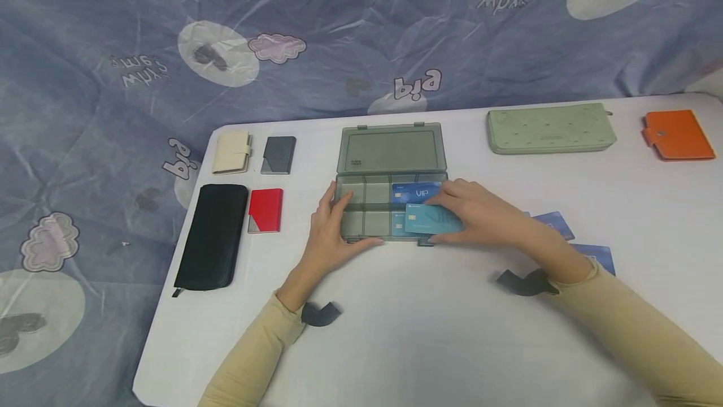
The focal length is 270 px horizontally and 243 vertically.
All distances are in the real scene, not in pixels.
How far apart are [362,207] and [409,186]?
99 millimetres

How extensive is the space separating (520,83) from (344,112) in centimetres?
37.8

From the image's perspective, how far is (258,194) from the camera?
0.531 m

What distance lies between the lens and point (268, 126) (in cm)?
62.6

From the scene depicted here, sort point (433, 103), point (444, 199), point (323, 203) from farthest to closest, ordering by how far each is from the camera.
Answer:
point (433, 103), point (323, 203), point (444, 199)

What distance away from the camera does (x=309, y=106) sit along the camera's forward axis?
585 mm

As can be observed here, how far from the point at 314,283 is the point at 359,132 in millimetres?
342

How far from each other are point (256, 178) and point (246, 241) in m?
0.148

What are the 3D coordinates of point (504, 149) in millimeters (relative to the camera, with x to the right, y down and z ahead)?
(269, -109, 478)

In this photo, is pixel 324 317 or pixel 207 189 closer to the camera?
pixel 324 317

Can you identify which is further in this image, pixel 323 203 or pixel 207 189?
pixel 207 189

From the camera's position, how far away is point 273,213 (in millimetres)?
515

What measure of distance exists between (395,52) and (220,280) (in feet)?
1.769

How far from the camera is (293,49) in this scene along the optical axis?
0.457 m

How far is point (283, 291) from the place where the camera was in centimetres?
41.0

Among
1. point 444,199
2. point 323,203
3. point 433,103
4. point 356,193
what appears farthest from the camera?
point 433,103

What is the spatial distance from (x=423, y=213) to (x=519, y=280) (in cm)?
16.4

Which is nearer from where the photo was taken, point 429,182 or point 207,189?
point 429,182

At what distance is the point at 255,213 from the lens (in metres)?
0.516

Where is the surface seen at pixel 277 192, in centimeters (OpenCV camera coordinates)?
(-15.3, -2.4, 53.2)

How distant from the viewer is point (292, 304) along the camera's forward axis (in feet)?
1.296

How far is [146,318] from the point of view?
48.1 cm

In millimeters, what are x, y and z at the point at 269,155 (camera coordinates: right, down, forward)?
(-180, -114, 571)
